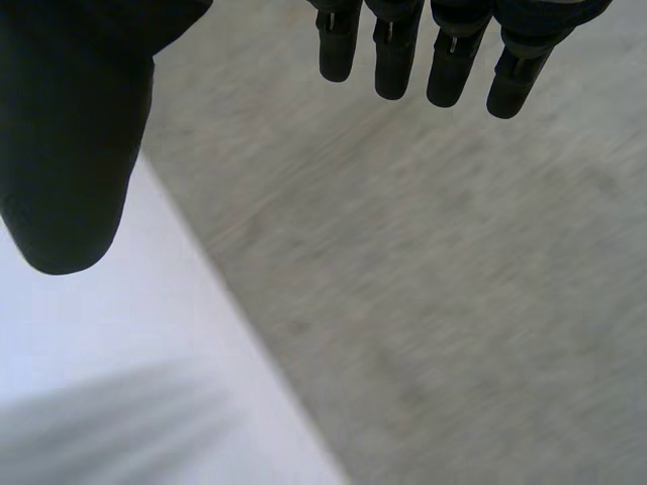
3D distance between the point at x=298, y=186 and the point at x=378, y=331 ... 273 mm
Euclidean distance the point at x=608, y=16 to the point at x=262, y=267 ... 664 mm
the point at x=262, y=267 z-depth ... 674 mm
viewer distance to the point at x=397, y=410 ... 591 mm
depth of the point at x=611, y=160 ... 571 mm
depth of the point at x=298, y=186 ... 680 mm
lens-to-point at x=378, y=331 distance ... 614 mm
